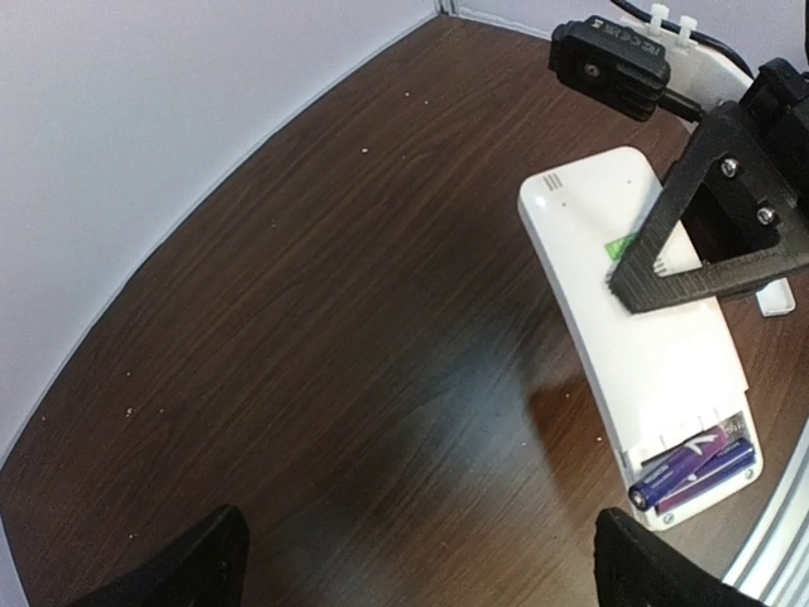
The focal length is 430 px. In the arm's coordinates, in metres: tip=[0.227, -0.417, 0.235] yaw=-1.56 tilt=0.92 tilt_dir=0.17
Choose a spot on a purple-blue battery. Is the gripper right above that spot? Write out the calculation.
Purple-blue battery: at (698, 449)
Where the gripper would land: (483, 524)
Offset right in the image ≈ 0.089 m
Offset up in the image ≈ 0.019 m
Image right, in the arm's axes = (cos(yaw), sin(yaw)) = (cos(-1.56), sin(-1.56)) = (0.011, -1.000)
Image up, in the arm's axes = (-sin(yaw), cos(yaw)) = (1.000, 0.011)
Move = offset right * image right + offset up * image up = 0.089 * (0.011, -1.000) + 0.019 * (1.000, 0.011) = (0.020, -0.089) m
Goal = tip + move = (0.227, -0.417) + (0.020, -0.089) = (0.247, -0.506) m
Length of the move = sqrt(0.020^2 + (-0.089)^2) = 0.091 m
Lined up (within 0.02 m)? 0.091 >= 0.02, so no
